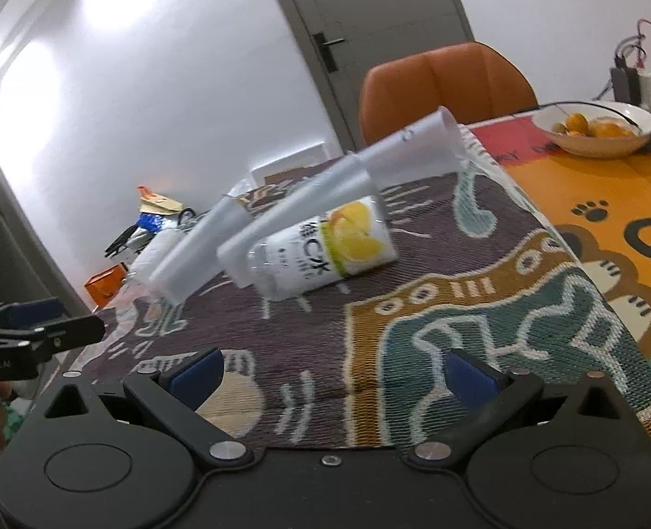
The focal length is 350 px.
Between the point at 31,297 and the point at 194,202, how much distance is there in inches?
75.45

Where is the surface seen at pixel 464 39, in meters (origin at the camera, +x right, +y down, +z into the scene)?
(0.702, -1.153, 1.413)

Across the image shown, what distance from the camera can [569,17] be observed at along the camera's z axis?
609 mm

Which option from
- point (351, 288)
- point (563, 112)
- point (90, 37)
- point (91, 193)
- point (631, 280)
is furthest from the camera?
point (91, 193)

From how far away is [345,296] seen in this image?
303 mm

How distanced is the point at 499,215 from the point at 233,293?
0.954ft

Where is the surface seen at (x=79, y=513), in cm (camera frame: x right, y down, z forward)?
(-3.7, 3.7, 3.2)

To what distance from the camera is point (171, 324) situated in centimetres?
38.7

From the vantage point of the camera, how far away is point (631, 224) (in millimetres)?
228

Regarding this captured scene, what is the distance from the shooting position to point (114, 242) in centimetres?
204.3

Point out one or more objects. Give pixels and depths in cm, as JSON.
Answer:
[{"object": "labelled bottle", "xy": [321, 252], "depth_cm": 28.9}, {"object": "orange mat", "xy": [626, 237], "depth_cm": 22.0}, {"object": "cups", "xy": [307, 205], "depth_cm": 36.2}]

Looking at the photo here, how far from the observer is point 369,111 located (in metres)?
0.80

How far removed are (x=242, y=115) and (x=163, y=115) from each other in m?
0.51

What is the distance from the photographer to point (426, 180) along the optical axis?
42.1cm

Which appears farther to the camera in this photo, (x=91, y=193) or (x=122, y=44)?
(x=91, y=193)

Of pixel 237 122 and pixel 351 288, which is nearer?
pixel 351 288

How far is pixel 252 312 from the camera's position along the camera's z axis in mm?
343

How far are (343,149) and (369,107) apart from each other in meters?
1.04
